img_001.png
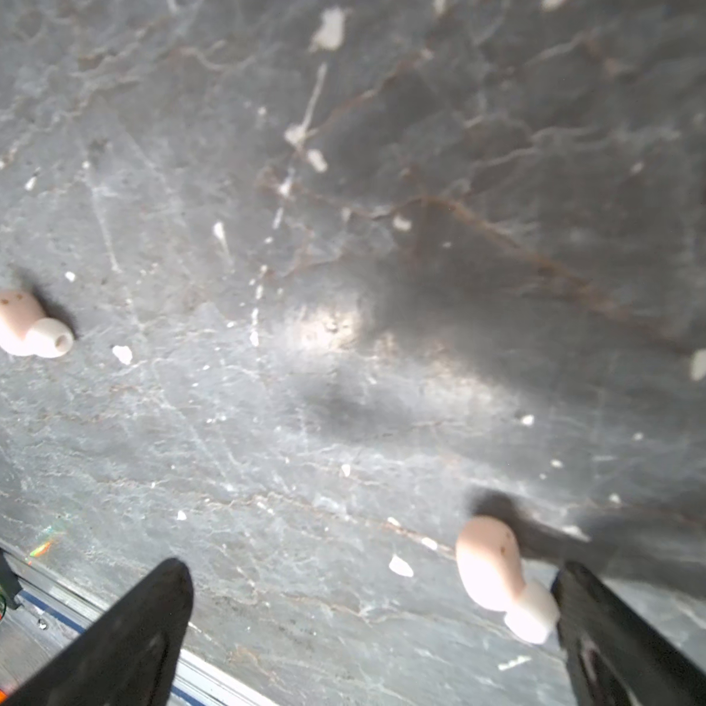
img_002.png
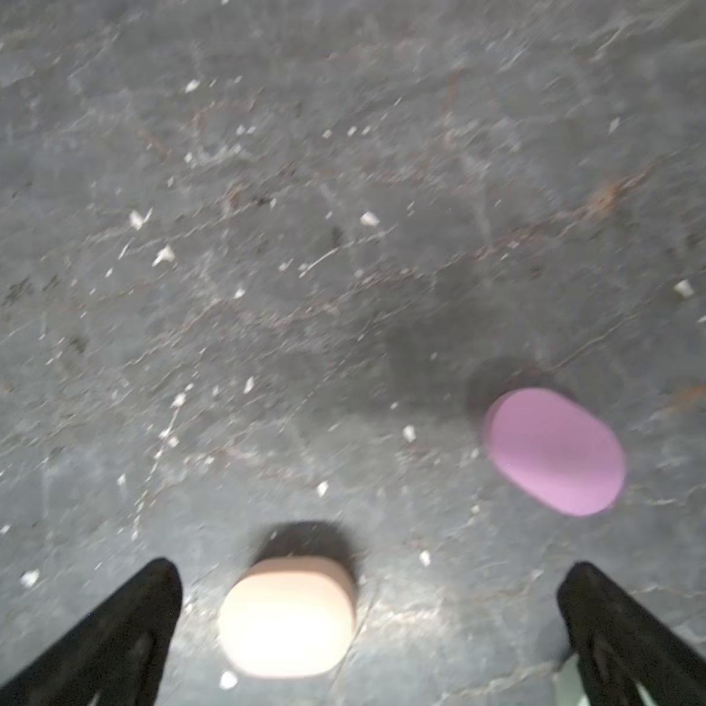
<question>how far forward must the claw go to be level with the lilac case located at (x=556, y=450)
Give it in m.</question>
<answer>about 0.071 meters</answer>
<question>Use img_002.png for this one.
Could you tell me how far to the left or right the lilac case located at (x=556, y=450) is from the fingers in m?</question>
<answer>0.080 meters right</answer>
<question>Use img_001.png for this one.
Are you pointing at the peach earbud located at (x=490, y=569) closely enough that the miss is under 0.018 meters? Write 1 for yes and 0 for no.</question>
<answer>0</answer>
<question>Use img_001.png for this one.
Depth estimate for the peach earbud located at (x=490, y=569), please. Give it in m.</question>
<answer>about 0.098 meters</answer>
